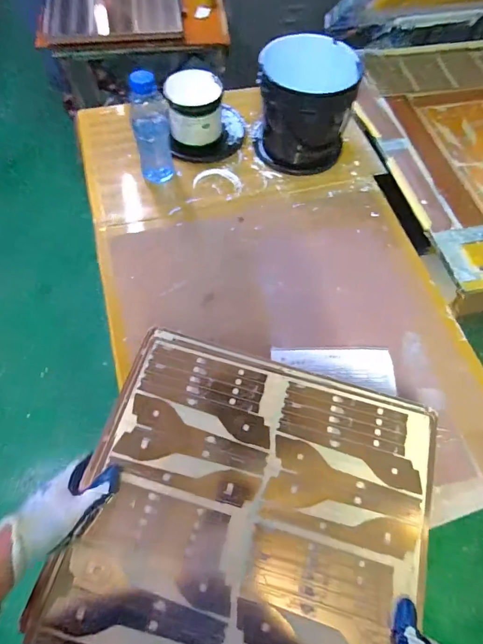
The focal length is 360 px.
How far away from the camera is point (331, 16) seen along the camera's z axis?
1.02 meters

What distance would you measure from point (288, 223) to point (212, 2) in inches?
50.63

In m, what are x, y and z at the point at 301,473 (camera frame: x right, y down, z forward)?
(0.082, 0.206, 0.497)

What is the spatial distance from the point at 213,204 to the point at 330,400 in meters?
0.49

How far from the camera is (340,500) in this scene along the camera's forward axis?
1.591 feet

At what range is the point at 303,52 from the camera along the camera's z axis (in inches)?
28.53

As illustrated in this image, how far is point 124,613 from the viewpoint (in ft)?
1.40

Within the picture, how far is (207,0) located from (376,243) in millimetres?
1390

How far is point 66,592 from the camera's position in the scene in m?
0.43

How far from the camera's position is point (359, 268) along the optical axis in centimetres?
72.2

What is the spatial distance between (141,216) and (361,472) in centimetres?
64.6

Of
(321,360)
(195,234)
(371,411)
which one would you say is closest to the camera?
(371,411)

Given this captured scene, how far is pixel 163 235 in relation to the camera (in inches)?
27.57

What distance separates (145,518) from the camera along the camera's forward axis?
46.9 centimetres

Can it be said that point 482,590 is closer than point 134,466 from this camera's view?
No

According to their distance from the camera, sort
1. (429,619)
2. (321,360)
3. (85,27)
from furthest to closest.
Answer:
(85,27) → (429,619) → (321,360)

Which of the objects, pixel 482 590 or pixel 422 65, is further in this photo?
pixel 482 590

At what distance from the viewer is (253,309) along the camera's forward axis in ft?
2.37

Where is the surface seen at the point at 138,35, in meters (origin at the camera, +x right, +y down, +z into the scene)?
(-0.381, -1.066, 1.354)

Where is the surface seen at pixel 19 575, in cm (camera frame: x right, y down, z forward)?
(-23.9, 27.3, 39.2)

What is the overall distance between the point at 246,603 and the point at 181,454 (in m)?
0.19

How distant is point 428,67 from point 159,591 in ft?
4.46

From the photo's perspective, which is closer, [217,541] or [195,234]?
[217,541]
